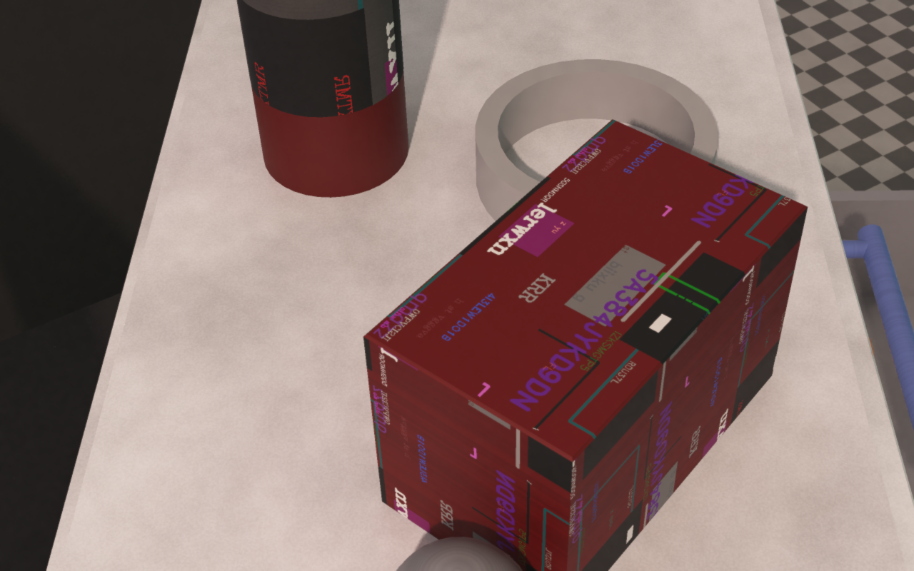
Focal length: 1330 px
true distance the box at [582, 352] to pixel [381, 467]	8 centimetres
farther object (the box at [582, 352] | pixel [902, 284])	pixel [902, 284]
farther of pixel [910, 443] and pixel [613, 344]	pixel [910, 443]
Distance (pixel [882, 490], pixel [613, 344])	12 centimetres
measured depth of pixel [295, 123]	50 centimetres
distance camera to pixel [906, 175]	239 centimetres
